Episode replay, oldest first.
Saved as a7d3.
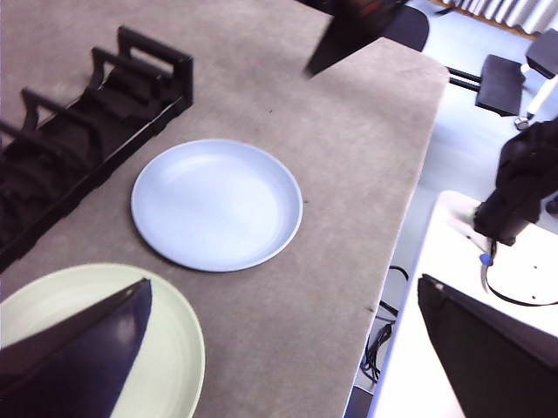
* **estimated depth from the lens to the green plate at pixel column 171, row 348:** 374 millimeters
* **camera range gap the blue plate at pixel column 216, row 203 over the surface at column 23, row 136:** 82 millimeters
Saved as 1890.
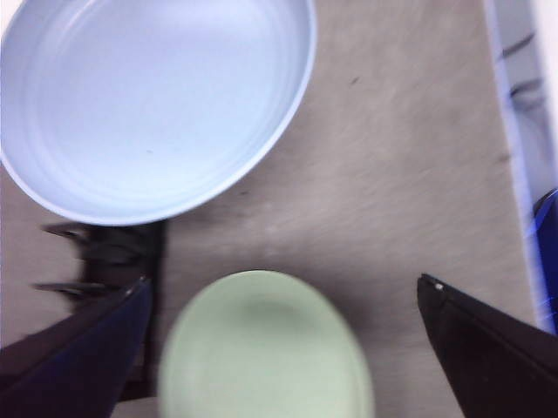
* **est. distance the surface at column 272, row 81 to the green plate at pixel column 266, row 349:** 240 millimeters
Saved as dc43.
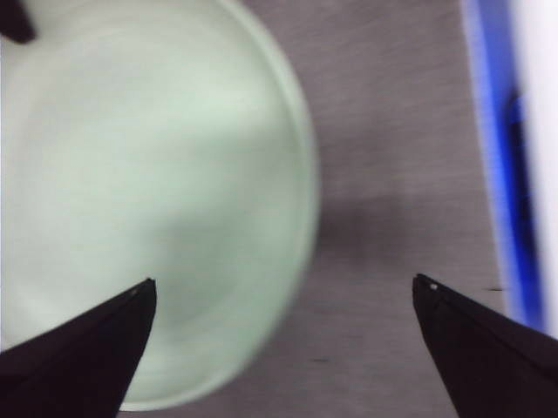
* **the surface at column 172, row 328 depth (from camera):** 214 millimeters
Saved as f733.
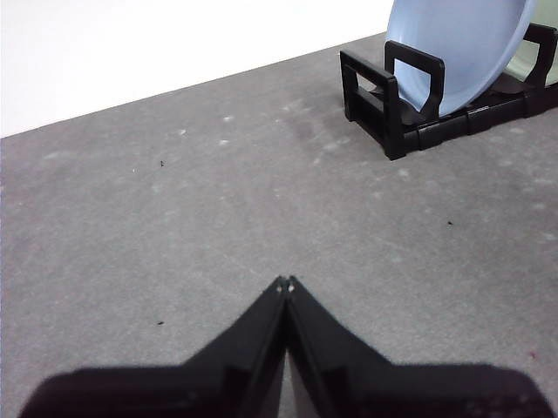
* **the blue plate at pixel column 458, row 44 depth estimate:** 392 millimeters
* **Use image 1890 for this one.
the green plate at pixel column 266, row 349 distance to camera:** 367 millimeters
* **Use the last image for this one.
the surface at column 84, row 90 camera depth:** 649 millimeters
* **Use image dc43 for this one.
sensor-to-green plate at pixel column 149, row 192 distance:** 211 millimeters
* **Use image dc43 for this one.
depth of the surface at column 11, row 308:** 216 millimeters
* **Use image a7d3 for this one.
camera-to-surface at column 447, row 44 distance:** 2609 millimeters
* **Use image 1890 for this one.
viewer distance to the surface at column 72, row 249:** 523 millimeters
